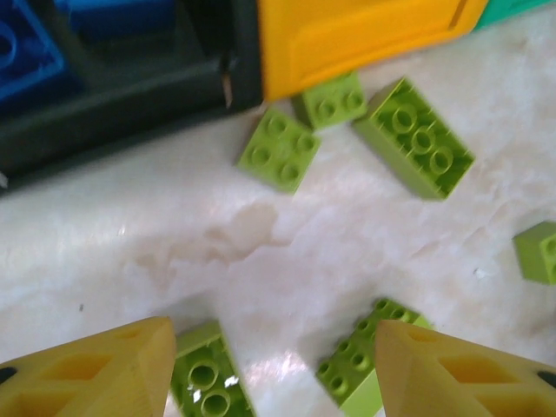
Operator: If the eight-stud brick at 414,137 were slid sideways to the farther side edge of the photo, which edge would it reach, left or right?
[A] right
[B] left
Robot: B
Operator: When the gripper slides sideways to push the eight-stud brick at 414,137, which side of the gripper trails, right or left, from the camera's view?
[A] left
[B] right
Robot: A
